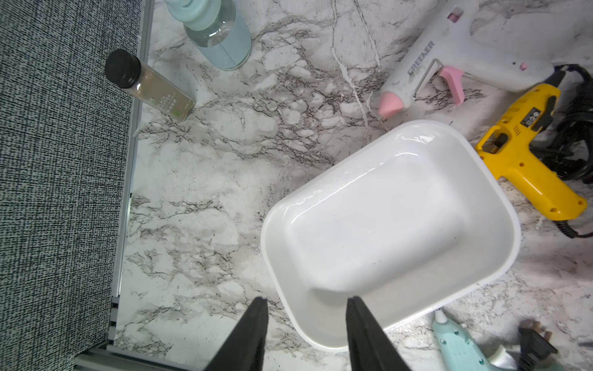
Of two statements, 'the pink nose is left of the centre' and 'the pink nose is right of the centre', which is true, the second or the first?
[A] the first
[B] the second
B
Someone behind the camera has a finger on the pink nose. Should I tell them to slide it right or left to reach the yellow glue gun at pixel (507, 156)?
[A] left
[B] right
B
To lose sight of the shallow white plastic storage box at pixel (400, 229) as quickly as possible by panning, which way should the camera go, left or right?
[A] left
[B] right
A
